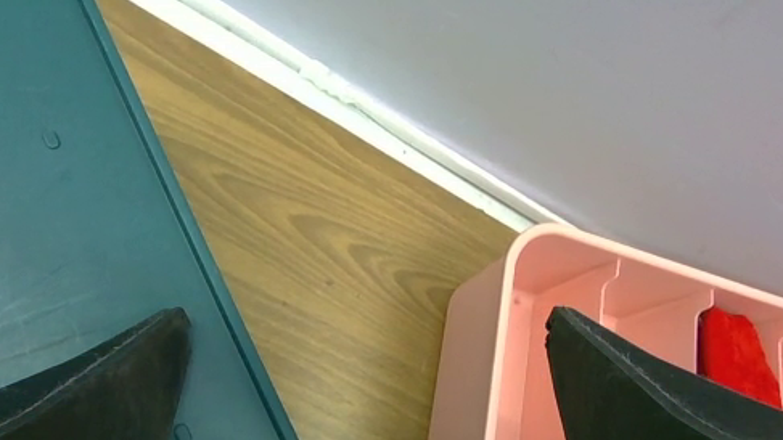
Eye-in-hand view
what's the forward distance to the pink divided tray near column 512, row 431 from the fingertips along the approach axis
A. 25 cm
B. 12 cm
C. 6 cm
C
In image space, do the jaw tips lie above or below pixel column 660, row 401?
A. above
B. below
A
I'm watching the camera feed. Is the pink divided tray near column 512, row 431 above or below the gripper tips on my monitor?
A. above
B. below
B
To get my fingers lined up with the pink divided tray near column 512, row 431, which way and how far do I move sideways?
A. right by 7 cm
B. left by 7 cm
A
